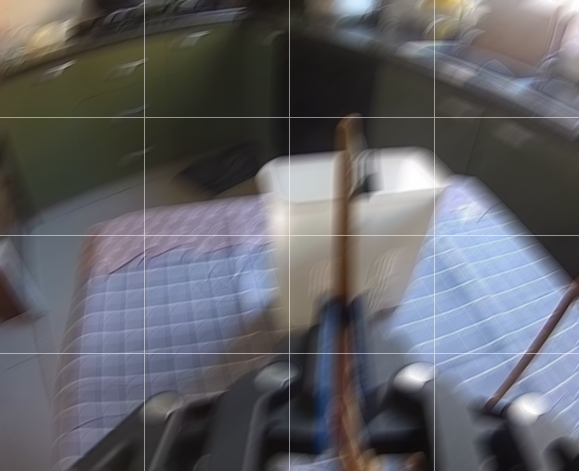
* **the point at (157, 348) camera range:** 33.5 cm
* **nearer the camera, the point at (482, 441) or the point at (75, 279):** the point at (482, 441)
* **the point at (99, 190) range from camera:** 166.9 cm
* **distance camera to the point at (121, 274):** 40.7 cm
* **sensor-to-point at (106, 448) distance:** 5.8 cm
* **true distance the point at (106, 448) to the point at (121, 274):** 38.6 cm
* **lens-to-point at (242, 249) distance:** 44.1 cm
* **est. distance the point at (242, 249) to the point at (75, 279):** 122.3 cm
